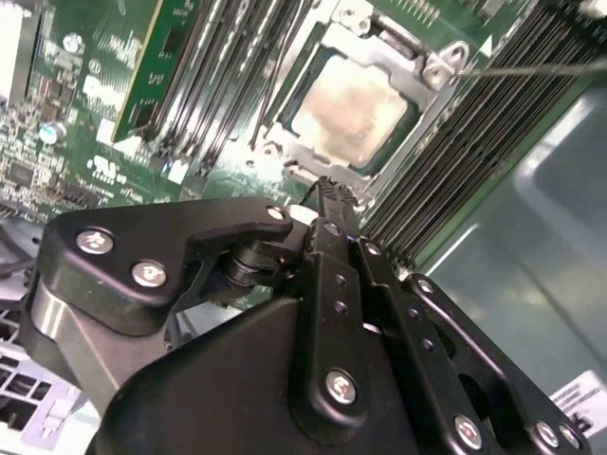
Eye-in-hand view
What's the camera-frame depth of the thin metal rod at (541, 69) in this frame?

Close to 16.8 cm.

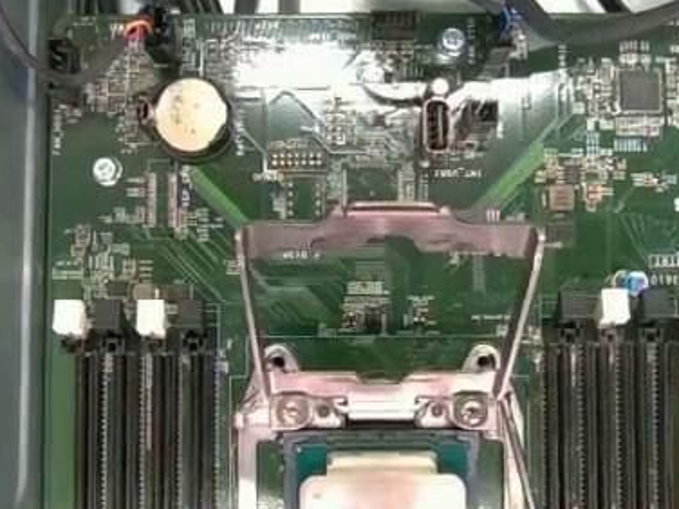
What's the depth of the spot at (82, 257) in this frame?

Close to 19.5 cm.

